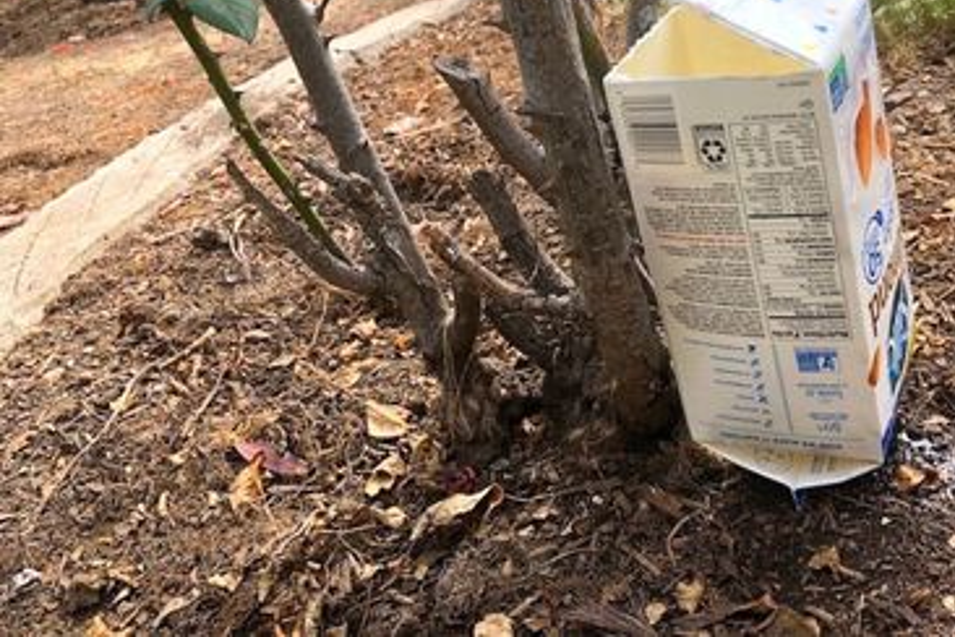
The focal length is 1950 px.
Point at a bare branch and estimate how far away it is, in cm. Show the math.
Pixel: (494, 280)
Edges: (418, 231), (577, 314)
Size in the image = sqrt((577 - 418)^2 + (314 - 231)^2) = 179 px
True size: about 7.6 cm
Distance = focal length * true size / size in the image = 1950 * 7.6 / 179 = 82.8 cm
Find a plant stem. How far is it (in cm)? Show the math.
Pixel: (249, 129)
Edges: (170, 6), (340, 259)
Size in the image = sqrt((340 - 170)^2 + (259 - 6)^2) = 305 px
True size: about 13.2 cm
Distance = focal length * true size / size in the image = 1950 * 13.2 / 305 = 84.4 cm
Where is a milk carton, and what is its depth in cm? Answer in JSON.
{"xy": [768, 199], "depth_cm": 74.1}
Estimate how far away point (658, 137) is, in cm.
74.5
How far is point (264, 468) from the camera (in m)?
0.920
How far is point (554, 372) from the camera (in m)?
0.869
